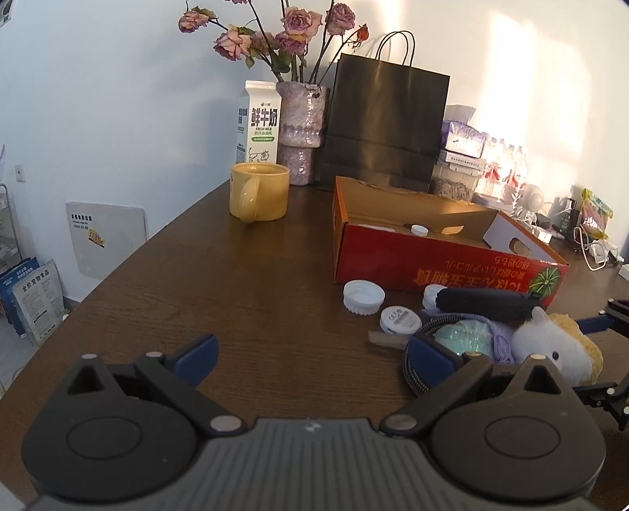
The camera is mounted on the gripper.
Input: The spot at x=231, y=156 vs the spot at x=282, y=101: is the first one nearer the camera? Reply YES or NO.
Output: NO
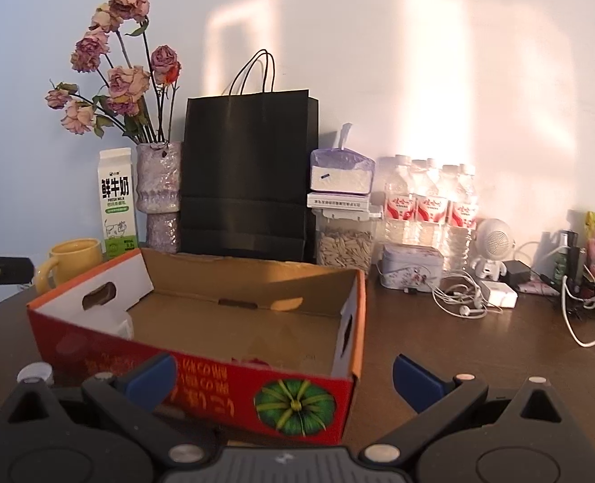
Input: The spot at x=391, y=465 vs the spot at x=174, y=312: is the first one nearer the camera? Reply YES or NO.
Output: YES
